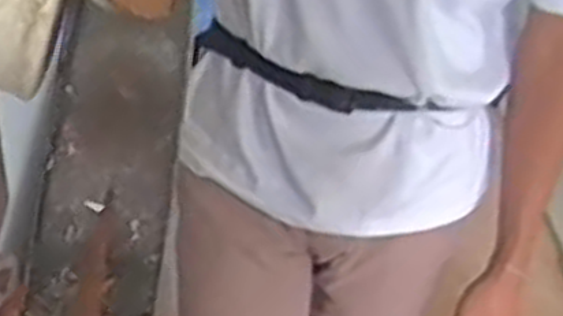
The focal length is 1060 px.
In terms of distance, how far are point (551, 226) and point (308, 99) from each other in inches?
22.64

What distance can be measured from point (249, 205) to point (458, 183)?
0.231m

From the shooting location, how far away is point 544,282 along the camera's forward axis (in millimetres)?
1431

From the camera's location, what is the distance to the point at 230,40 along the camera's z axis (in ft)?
3.789

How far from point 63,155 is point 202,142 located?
100.8 centimetres

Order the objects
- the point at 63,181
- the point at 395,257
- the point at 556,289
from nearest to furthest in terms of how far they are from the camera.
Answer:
the point at 63,181 < the point at 395,257 < the point at 556,289

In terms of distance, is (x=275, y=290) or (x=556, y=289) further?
(x=556, y=289)

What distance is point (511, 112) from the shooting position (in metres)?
1.327

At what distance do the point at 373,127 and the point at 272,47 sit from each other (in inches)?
5.33

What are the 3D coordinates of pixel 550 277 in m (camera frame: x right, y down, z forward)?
(0.361, 0.161, 1.455)

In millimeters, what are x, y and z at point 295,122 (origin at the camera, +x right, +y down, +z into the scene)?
(15, -37, 1127)

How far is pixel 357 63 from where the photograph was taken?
3.526 feet

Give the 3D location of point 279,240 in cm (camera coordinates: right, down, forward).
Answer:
(-0.3, 9.3, 120.6)

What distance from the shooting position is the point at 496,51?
1.153 meters

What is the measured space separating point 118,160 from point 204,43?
997 mm

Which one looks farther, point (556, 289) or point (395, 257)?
point (556, 289)

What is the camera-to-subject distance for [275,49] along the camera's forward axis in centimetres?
111.6

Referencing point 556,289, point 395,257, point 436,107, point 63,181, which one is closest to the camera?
point 63,181

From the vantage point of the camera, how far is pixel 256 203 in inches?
46.56

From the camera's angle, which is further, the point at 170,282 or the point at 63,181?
the point at 170,282

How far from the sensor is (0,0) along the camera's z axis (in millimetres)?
183

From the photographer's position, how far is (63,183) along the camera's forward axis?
190 mm

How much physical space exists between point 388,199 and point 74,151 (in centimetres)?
97.7
